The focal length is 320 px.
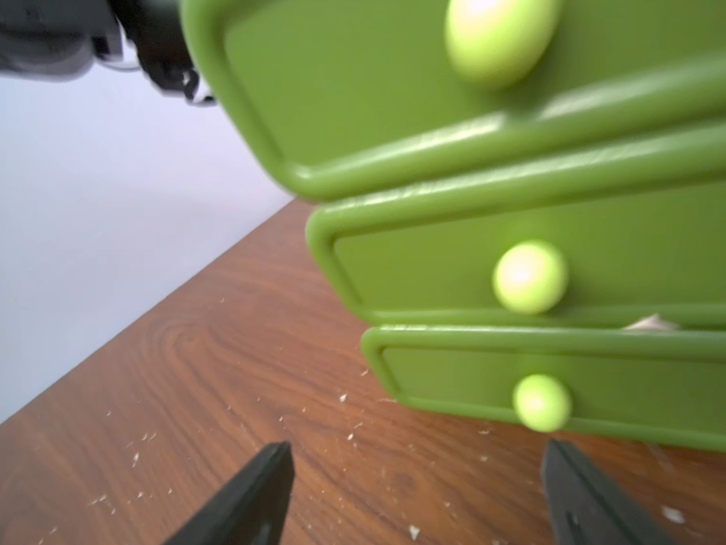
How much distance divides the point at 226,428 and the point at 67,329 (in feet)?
1.409

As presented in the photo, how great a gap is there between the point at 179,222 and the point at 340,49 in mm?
632

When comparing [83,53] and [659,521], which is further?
[83,53]

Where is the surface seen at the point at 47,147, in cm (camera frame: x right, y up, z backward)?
(-44.4, 16.5, -51.4)

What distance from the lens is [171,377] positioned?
38.1cm

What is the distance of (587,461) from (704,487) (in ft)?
0.393

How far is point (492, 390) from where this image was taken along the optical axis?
0.154 m

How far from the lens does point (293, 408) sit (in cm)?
26.5

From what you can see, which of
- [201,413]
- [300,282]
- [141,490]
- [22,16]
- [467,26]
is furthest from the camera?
[300,282]

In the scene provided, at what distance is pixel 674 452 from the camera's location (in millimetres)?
137

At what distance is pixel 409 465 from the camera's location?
0.190 metres

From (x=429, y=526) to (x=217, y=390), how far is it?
236 millimetres

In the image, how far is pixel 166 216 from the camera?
620 mm

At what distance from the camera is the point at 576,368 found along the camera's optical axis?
12.5 cm

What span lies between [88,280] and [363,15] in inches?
25.10

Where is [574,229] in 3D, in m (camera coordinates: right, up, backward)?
(0.067, 0.013, -0.095)

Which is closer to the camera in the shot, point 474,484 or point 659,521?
point 659,521

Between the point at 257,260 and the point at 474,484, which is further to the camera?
the point at 257,260

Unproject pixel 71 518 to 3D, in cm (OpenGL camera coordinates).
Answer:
(-23.0, -18.3, -28.3)

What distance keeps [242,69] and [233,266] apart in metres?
0.498

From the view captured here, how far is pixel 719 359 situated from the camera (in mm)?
96

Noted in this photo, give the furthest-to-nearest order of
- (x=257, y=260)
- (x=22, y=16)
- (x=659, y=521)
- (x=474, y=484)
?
1. (x=257, y=260)
2. (x=22, y=16)
3. (x=474, y=484)
4. (x=659, y=521)

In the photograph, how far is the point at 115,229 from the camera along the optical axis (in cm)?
57.4
